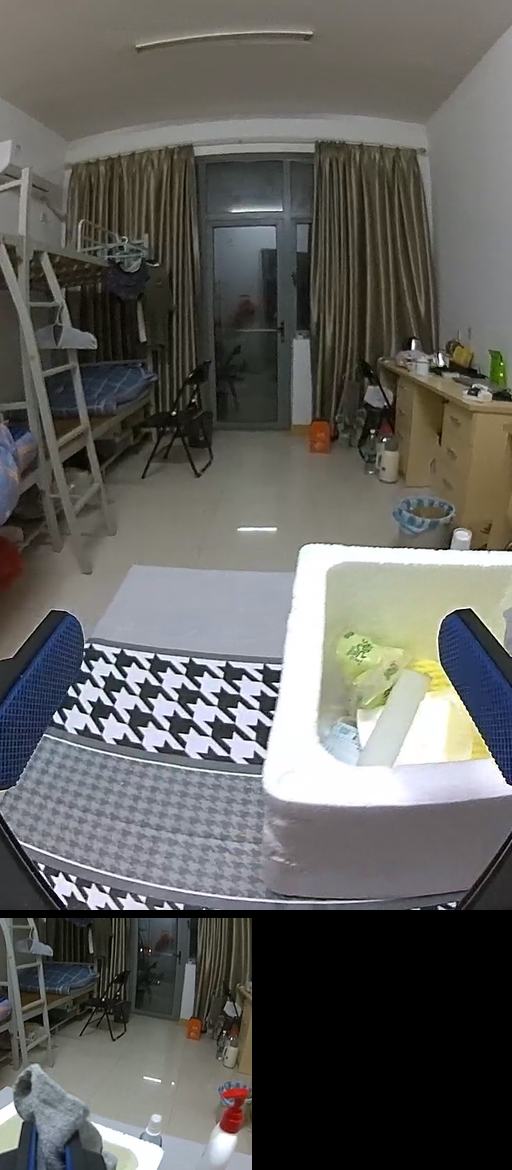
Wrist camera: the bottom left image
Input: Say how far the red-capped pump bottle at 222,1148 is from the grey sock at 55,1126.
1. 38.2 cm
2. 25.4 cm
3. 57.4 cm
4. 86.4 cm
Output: 2.
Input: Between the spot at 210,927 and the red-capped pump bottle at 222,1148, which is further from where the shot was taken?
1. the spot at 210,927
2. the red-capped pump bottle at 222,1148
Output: 1.
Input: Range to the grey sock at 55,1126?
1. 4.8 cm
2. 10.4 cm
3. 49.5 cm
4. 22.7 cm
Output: 2.
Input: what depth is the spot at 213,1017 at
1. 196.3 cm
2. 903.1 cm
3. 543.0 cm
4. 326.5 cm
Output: 4.
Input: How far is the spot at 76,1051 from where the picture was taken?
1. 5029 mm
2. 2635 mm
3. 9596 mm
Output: 2.
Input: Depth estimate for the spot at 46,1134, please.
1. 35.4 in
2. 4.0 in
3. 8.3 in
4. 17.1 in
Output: 2.
